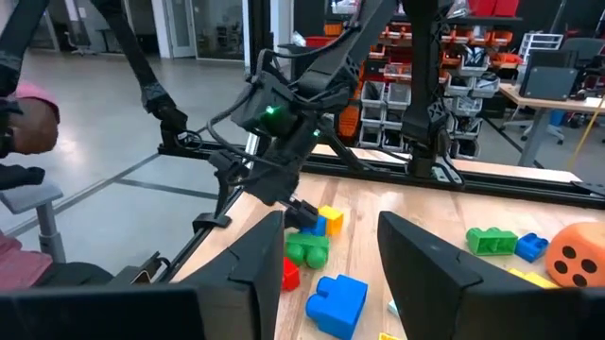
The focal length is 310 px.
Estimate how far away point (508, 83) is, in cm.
225.7
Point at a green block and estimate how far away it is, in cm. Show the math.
Location: (490, 242)
Edges: (492, 228), (492, 254)
Apparent span = 254 − 228 = 26 px
Real span ≈ 4.0 cm
Depth = focal length × real span / apparent span = 310 × 4.0 / 26 = 47.7 cm
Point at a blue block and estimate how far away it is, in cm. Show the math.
Location: (335, 306)
Edges: (311, 295), (360, 313)
Apparent span = √((360 − 311)² + (313 − 295)²) = 52 px
Real span ≈ 5.9 cm
Depth = focal length × real span / apparent span = 310 × 5.9 / 52 = 35.2 cm
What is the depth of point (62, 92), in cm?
446.4
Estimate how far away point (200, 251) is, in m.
0.46
